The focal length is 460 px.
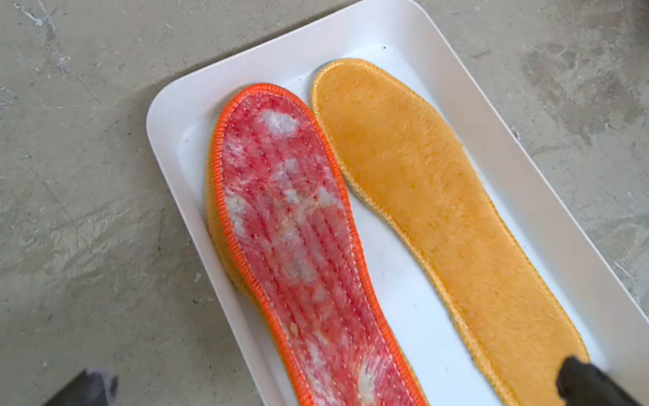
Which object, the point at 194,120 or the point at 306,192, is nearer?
the point at 306,192

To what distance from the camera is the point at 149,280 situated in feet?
0.884

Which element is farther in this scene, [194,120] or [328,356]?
[194,120]

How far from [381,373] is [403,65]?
0.618ft

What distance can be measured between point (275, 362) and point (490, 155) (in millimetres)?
169

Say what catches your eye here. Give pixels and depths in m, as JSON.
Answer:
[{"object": "box", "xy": [400, 292], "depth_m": 0.276}]

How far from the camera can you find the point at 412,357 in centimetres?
26.8

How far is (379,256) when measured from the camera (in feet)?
0.920

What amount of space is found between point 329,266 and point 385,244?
0.141ft

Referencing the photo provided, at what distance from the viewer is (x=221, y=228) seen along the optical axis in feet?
0.841

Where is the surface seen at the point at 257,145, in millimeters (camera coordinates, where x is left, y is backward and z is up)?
(38, -270, 32)

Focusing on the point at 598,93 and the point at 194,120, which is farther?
the point at 598,93

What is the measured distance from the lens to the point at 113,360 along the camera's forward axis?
258mm

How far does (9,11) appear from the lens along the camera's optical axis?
0.310 metres

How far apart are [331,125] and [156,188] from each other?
111 mm

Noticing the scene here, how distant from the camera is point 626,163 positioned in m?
0.318

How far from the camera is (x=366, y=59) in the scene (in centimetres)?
32.2

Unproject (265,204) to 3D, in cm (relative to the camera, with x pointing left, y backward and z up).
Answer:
(3.2, -26.3, 0.1)
